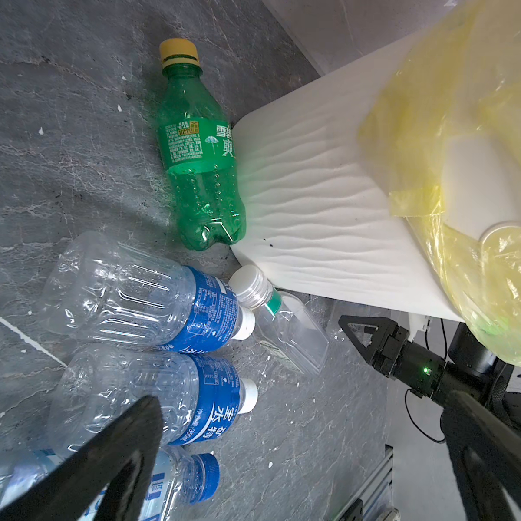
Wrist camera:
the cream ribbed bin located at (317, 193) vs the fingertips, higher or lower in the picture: higher
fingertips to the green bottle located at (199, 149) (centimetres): 20.2
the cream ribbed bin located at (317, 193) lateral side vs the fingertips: right
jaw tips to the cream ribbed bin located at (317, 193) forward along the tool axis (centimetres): 16.2
